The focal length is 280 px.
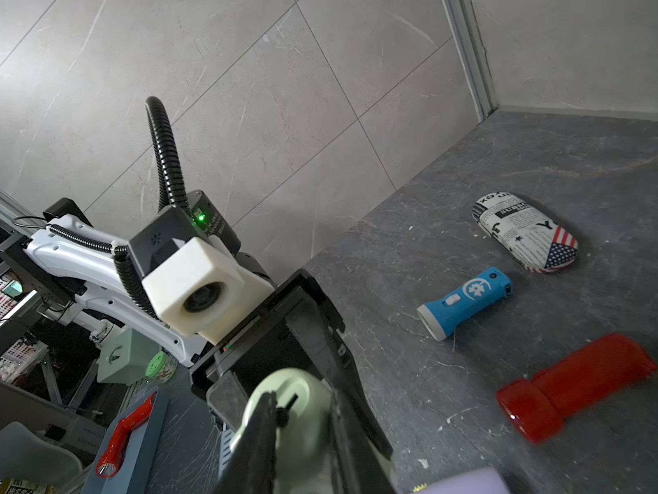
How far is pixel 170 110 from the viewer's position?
56.0cm

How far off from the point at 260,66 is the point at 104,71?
30.3 centimetres

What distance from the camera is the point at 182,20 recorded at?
0.51 meters

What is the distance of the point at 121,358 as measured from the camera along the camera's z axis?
2.527 feet

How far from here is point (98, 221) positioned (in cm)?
60.8

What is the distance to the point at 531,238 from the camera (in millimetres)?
376

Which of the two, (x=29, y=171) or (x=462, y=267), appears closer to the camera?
(x=462, y=267)

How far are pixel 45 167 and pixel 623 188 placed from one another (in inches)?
39.20

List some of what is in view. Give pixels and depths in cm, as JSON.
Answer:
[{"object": "blue plastic flashlight", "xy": [464, 299], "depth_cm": 37.5}, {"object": "red plastic flashlight", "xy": [575, 385], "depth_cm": 26.6}]

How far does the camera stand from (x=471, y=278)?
0.43 m

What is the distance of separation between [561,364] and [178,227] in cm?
34.7

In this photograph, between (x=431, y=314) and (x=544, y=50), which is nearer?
(x=431, y=314)

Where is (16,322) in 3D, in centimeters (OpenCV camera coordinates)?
(-78.0, 17.4, 62.4)

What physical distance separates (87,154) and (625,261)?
0.89m

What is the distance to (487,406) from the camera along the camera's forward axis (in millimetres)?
316

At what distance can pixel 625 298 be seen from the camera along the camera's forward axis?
0.32 m

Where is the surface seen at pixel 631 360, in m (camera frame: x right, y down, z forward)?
(0.257, 0.090, 0.259)

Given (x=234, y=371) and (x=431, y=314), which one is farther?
(x=431, y=314)
